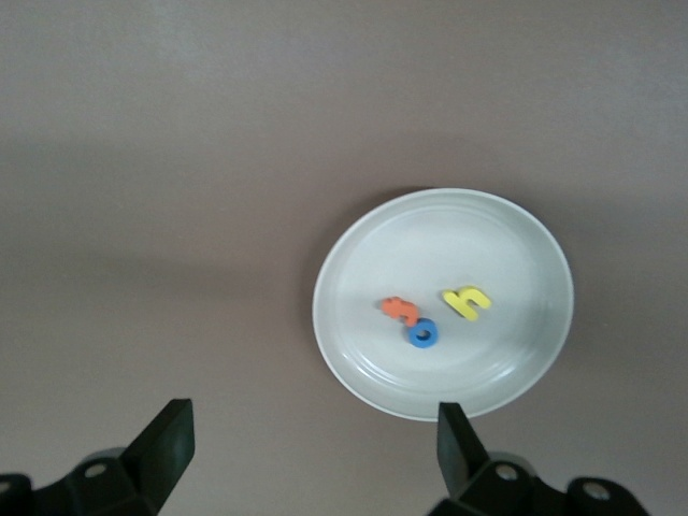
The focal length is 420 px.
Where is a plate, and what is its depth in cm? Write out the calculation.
Location: (426, 244)
Edges: (313, 318), (572, 289)
Span in the image = sqrt((572 - 313)^2 + (318 - 289)^2) = 261 px
Actual span: about 19.6 cm
Depth = focal length * actual span / span in the image = 420 * 19.6 / 261 = 31.5 cm
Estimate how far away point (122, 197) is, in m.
0.329
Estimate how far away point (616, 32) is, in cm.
27.5
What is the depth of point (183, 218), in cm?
33.2
